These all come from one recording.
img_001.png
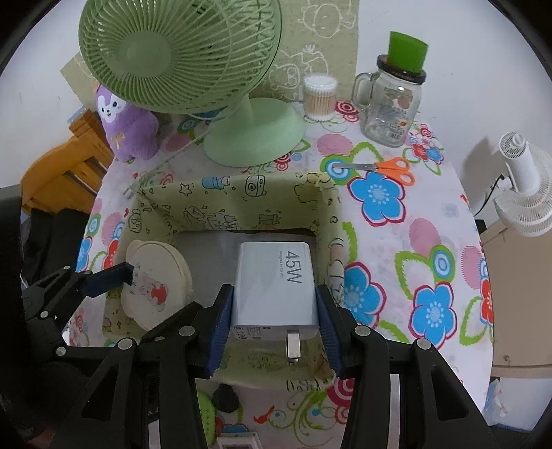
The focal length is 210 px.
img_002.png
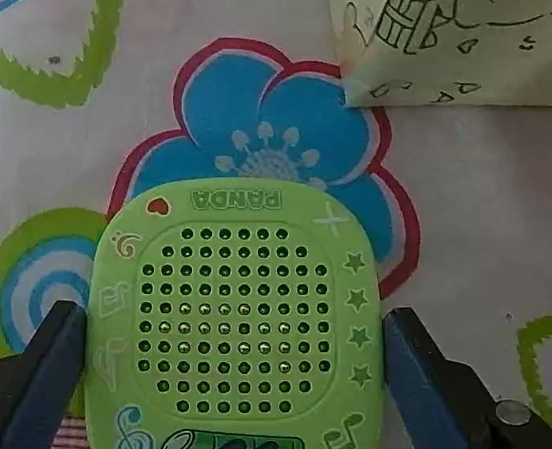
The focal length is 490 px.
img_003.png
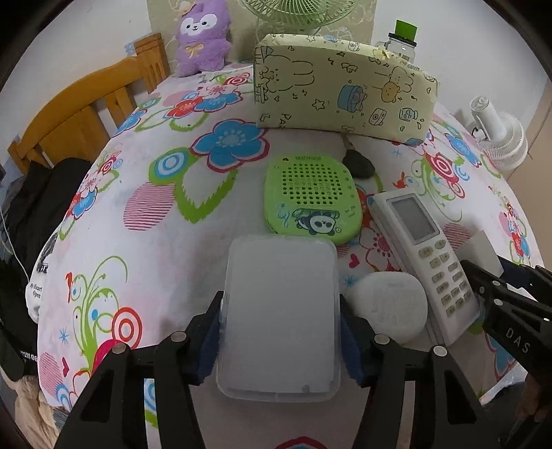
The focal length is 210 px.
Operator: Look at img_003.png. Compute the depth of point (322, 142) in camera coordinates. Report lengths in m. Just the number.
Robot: 0.201
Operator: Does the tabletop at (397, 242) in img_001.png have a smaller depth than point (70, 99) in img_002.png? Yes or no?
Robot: No
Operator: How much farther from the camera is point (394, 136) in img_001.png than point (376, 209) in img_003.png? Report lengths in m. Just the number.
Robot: 0.118
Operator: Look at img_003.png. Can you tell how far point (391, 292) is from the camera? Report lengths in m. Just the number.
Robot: 0.107
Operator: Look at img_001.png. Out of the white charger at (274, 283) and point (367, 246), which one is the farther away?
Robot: point (367, 246)
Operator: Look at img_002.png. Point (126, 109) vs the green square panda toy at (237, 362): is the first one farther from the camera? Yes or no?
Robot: Yes
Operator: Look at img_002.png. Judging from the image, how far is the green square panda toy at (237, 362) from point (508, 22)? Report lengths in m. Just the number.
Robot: 0.103
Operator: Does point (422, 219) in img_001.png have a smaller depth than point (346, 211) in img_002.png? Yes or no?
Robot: No
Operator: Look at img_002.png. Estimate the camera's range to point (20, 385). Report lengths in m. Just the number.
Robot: 0.080
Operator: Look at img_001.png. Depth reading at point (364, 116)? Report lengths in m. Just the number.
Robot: 0.281
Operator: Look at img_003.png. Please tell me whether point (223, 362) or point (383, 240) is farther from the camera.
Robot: point (383, 240)
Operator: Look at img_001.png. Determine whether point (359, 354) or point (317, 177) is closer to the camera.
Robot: point (359, 354)
